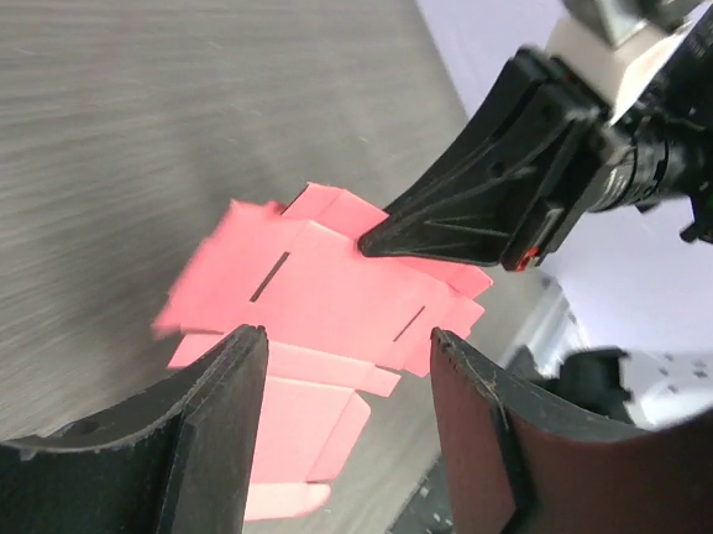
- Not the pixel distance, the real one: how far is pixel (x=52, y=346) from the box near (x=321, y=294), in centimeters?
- Just about 15.5 cm.
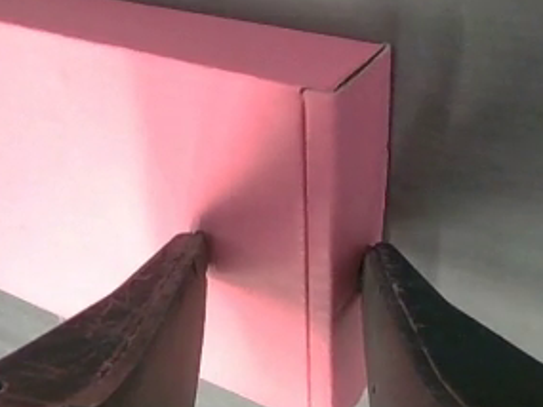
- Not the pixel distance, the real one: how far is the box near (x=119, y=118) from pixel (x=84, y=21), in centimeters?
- Just about 2.1 cm.
